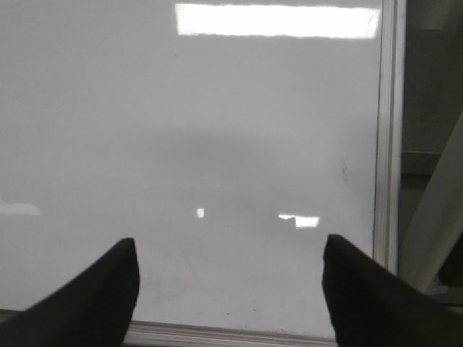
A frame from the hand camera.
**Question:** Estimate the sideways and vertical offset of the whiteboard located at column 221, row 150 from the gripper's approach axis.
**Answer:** 9mm left, 24mm down

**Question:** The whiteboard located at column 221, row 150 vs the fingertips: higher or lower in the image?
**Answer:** higher

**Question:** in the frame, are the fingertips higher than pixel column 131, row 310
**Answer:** yes

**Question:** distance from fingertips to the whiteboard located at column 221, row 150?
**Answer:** ~195mm

